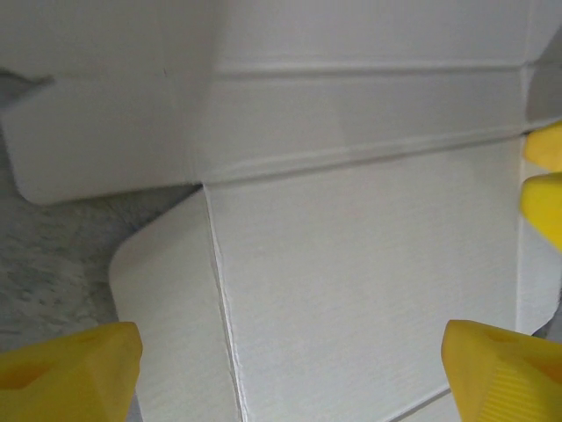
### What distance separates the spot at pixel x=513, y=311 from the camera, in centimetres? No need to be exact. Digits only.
23

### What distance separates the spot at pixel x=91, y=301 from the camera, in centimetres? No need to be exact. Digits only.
12

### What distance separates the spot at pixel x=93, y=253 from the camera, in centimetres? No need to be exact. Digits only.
11

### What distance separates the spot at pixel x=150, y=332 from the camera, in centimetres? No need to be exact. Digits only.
13

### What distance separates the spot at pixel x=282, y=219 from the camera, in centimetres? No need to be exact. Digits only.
14

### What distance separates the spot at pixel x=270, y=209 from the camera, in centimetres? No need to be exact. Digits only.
14

